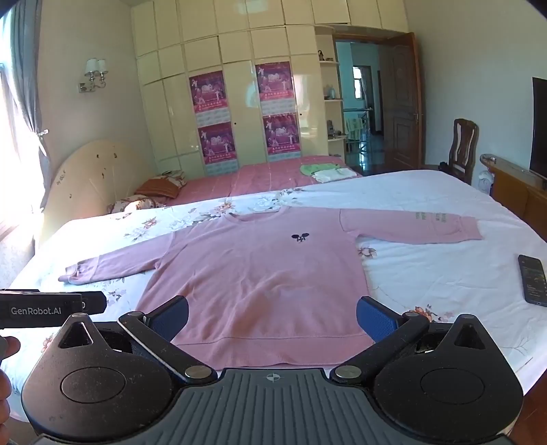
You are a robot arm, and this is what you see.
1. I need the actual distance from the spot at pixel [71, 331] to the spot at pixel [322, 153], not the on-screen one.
3.14 m
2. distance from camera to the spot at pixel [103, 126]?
1.68 m
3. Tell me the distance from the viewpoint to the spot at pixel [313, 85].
2.54 m
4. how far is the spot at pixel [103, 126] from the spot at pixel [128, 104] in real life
0.60 m
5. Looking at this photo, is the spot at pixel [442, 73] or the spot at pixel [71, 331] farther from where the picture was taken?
the spot at pixel [442, 73]
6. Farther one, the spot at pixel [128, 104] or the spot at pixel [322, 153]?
the spot at pixel [322, 153]
